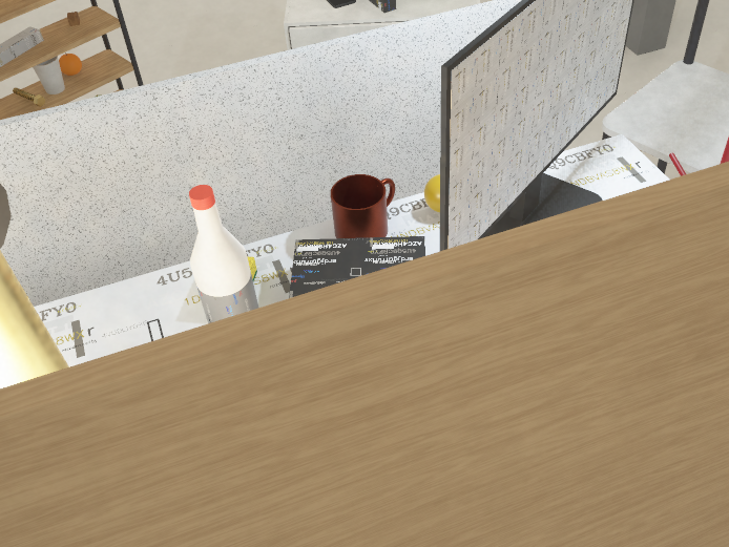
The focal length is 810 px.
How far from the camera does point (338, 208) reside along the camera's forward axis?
51.55 inches

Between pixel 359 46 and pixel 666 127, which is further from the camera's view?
pixel 666 127

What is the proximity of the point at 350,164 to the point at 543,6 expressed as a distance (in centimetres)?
76.0

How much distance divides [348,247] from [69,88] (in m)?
1.683

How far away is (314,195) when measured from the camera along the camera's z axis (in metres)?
1.786

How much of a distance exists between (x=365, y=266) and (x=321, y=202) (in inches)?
23.18

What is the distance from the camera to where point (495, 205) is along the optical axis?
1207 millimetres

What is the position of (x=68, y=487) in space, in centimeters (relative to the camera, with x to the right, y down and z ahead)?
(-17.8, 12.9, 49.1)

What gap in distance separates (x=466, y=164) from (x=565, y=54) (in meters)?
0.269

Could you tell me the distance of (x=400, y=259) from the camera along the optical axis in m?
1.249

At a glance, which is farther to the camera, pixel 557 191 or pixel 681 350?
pixel 557 191

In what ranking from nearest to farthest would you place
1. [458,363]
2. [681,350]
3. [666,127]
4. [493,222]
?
[458,363], [681,350], [493,222], [666,127]

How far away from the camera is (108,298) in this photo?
4.306ft

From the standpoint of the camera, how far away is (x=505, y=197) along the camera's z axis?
1.230 metres

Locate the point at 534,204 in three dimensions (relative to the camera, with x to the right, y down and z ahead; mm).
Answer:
(289, -118, 1376)

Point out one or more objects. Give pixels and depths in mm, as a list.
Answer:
- monitor (530, 99): 1152 mm
- bottle (219, 263): 1060 mm
- mug (359, 197): 1393 mm

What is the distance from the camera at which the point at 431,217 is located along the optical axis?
55.19 inches

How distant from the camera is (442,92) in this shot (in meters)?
0.946
